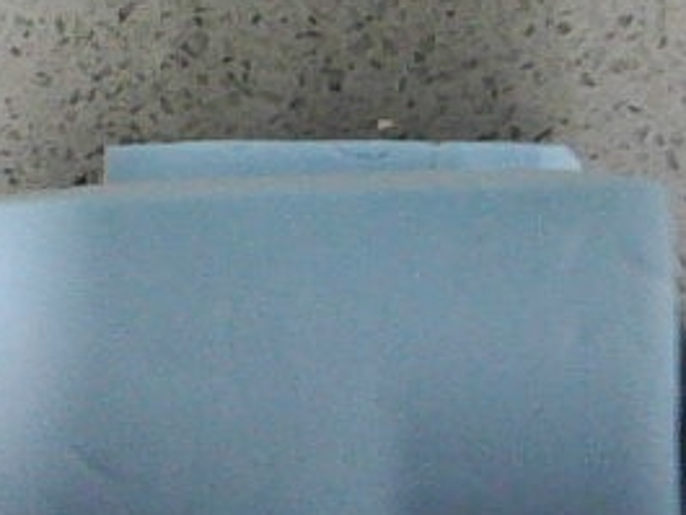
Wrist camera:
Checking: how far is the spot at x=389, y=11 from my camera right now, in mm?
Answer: 220 mm
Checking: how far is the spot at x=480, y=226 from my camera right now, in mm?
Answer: 87 mm
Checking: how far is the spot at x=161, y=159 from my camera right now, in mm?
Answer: 183 mm
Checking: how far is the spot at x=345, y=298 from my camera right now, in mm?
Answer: 87 mm
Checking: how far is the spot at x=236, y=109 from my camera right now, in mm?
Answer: 226 mm
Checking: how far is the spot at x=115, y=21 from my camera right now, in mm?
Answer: 232 mm
